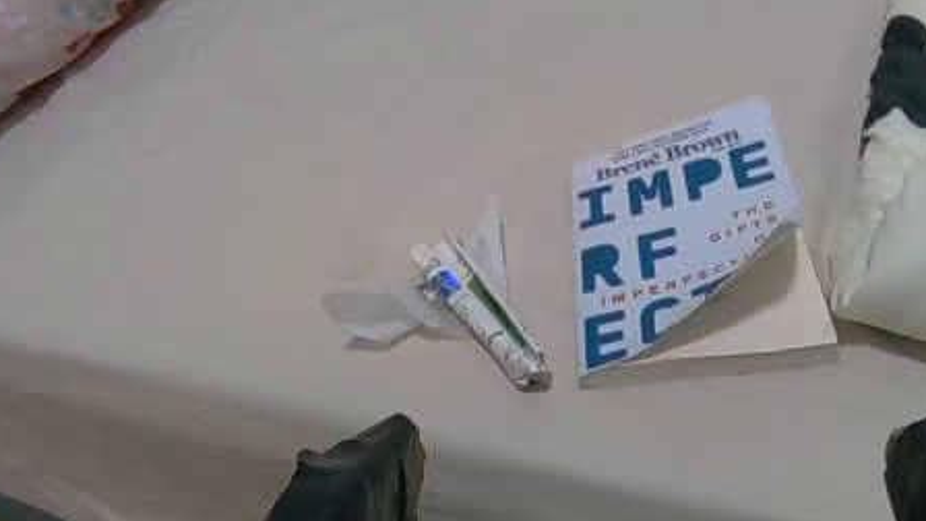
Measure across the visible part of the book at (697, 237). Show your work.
True size ~ 13.2 cm
Endpoints: (578, 258), (800, 220)
Size in the image = sqrt((800 - 578)**2 + (258 - 220)**2) = 225 px
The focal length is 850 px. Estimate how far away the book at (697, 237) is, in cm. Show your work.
Distance = focal length * true size / size in the image = 850 * 13.2 / 225 = 49.9 cm
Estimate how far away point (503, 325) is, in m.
0.487
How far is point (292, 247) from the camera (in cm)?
57.3
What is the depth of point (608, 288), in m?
0.492
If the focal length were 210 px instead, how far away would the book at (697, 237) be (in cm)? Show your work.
Distance = focal length * true size / size in the image = 210 * 13.2 / 225 = 12.3 cm
